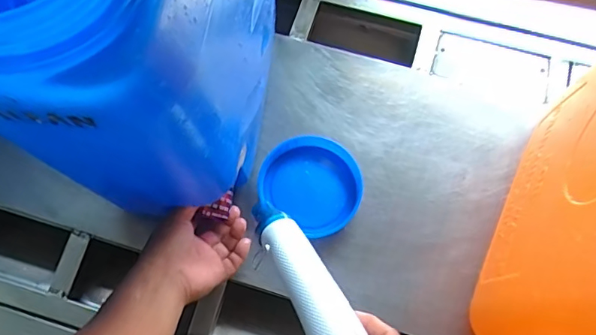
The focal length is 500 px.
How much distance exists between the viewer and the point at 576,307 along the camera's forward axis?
13.06 inches

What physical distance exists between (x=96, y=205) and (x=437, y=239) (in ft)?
1.36

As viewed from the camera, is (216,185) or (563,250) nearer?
(563,250)

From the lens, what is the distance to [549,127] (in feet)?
1.73

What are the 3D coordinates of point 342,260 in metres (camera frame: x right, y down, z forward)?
(0.054, 0.112, 0.596)

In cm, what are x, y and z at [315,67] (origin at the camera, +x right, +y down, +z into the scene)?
(2.3, -13.1, 65.4)

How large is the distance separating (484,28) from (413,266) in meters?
0.34

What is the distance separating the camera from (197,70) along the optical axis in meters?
0.28

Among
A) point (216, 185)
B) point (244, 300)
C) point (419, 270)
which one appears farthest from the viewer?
point (244, 300)

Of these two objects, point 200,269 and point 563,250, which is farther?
point 200,269

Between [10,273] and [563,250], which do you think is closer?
[563,250]

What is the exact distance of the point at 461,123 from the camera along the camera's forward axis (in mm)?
629

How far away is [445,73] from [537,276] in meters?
0.32

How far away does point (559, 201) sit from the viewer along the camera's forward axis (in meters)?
0.41

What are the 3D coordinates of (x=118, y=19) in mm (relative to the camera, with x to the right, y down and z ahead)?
(-85, -70, 234)

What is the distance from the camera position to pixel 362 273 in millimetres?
594

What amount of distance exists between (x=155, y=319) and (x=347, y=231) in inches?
10.45

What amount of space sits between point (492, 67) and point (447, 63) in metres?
0.06

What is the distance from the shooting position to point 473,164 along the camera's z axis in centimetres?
61.4

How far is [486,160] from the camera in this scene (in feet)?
2.02

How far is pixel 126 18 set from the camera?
0.778 ft

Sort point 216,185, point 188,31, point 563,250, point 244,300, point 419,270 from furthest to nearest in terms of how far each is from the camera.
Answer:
point 244,300, point 419,270, point 216,185, point 563,250, point 188,31

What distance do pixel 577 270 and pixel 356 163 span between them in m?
0.30
